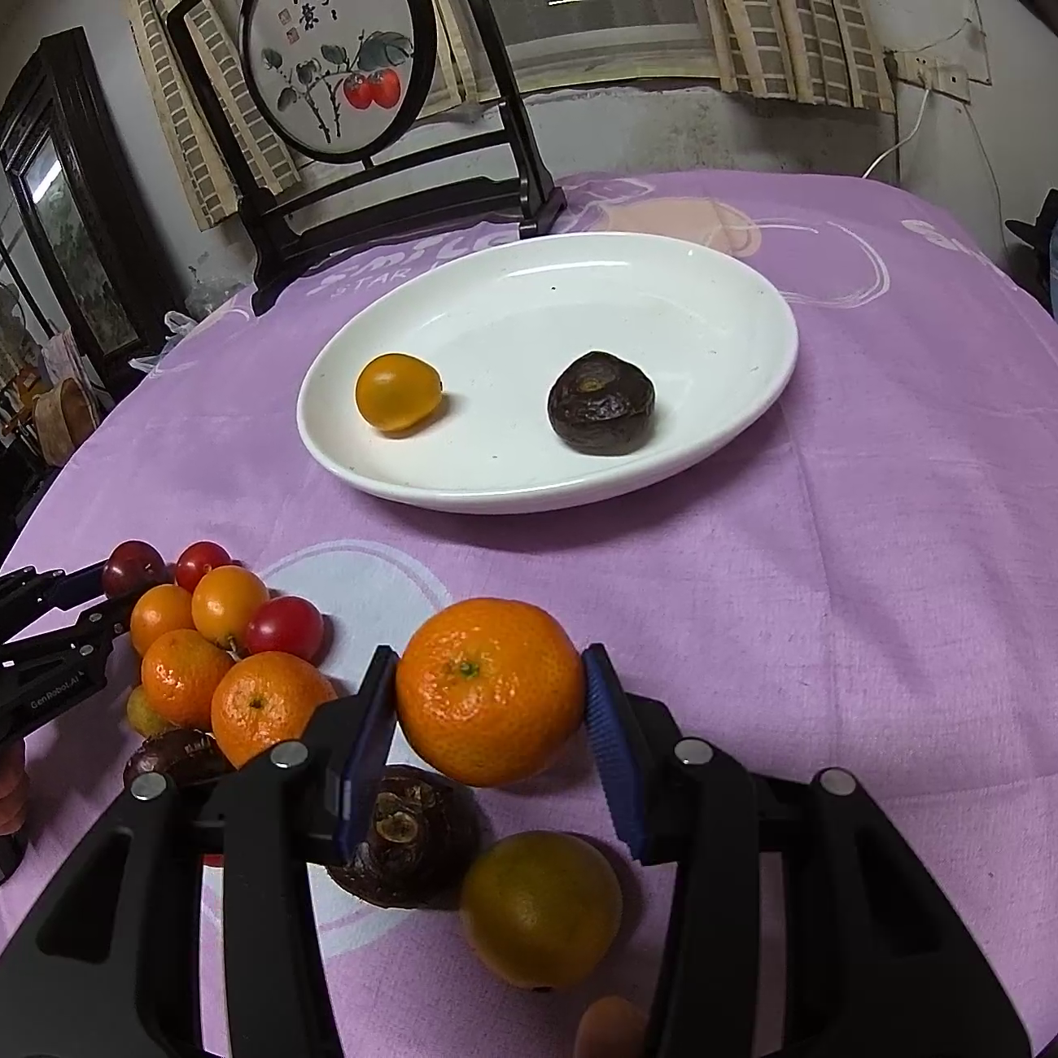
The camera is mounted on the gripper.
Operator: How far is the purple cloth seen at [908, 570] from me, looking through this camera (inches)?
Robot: 5.0 inches
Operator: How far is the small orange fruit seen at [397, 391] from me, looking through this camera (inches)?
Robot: 8.8 inches
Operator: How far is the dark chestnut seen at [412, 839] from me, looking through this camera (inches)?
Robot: 4.4 inches
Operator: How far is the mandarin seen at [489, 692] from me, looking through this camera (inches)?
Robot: 3.8 inches
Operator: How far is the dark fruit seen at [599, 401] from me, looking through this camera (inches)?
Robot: 7.3 inches
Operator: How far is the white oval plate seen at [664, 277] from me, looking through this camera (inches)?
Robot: 10.7 inches
